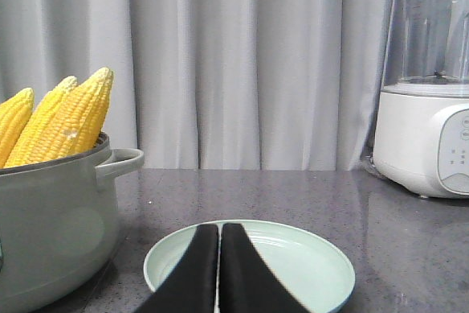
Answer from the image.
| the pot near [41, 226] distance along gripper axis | 17.8 cm |
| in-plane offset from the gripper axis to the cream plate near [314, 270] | right: 9.6 cm and down: 18.4 cm |
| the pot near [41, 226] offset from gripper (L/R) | left: 14.2 cm |
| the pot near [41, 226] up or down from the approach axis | down |
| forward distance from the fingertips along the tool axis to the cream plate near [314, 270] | 23.1 cm |
